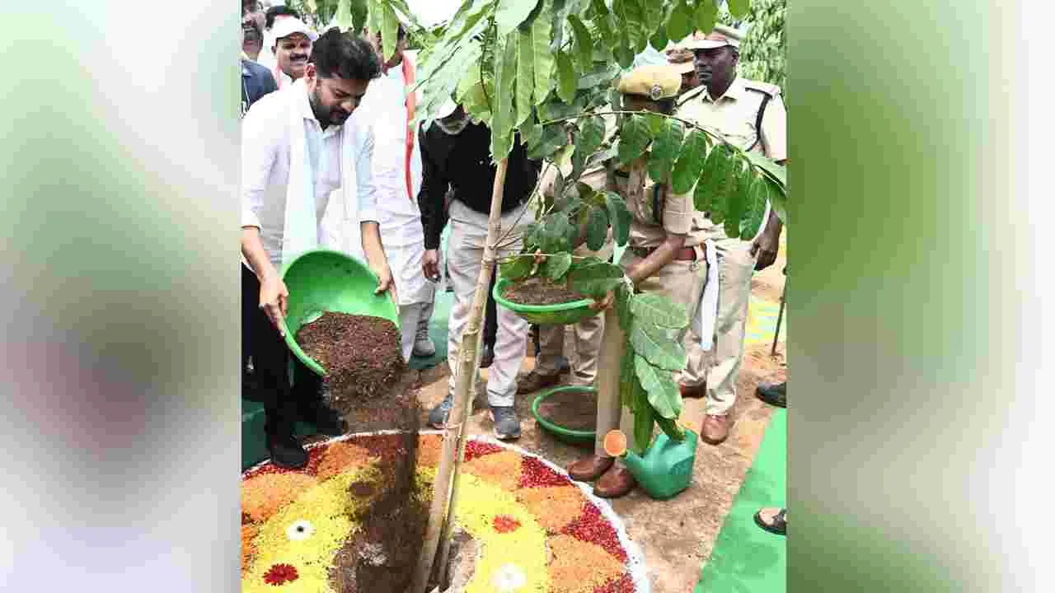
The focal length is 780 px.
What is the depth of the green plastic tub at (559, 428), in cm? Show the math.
Edge pixels: (533, 398), (593, 439)
Physical span ≈ 26.8 cm
Apparent span = sqrt((593 - 533)^2 + (439 - 398)^2) = 73 px
Distance from the camera = focal length * physical span / apparent span = 780 * 26.8 / 73 = 286.4 cm
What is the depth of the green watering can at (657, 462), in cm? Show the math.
Edge pixels: (622, 459), (695, 459)
Physical span ≈ 23.7 cm
Apparent span = 695 - 622 = 73 px
Distance from the camera = focal length * physical span / apparent span = 780 * 23.7 / 73 = 253.2 cm
